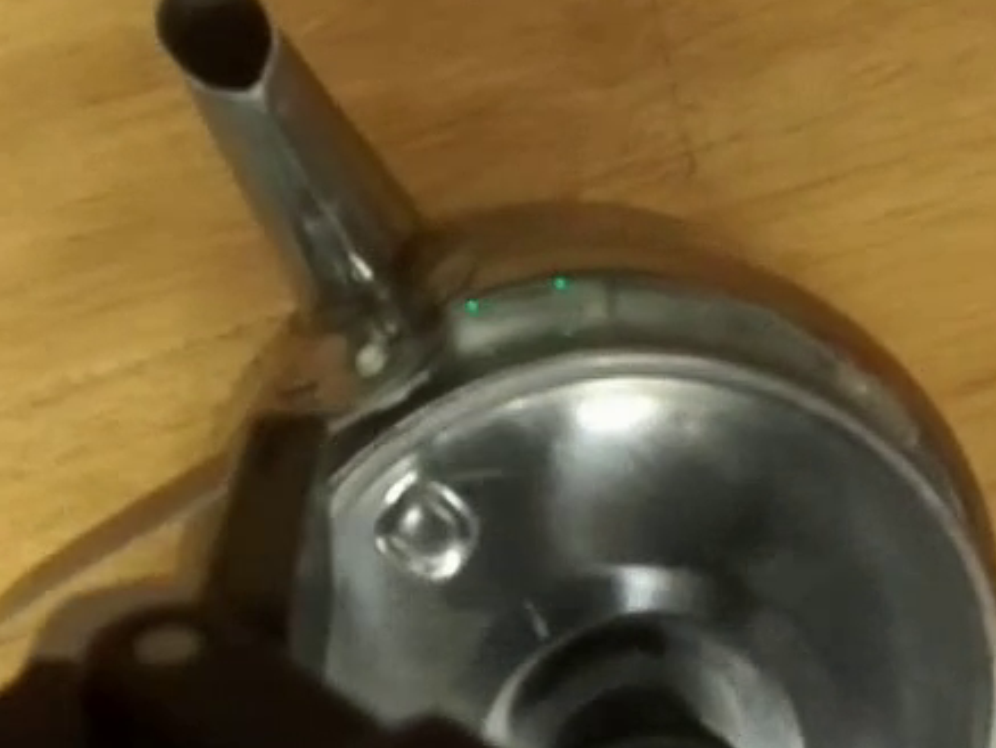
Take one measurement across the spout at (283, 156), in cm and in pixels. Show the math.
Actual size ≈ 1.6 cm
Edge pixels: (237, 180), (349, 123)
Size in the image = √((349 - 237)² + (180 - 123)²) = 126 px
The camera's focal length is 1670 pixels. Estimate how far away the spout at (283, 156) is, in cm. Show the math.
Depth = focal length · actual size / size in the image = 1670 · 1.6 / 126 = 21.2 cm
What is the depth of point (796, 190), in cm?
26.9
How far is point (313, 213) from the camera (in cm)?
20.6
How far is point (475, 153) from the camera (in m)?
0.263
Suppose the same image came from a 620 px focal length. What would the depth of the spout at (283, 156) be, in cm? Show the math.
Depth = focal length · actual size / size in the image = 620 · 1.6 / 126 = 7.9 cm
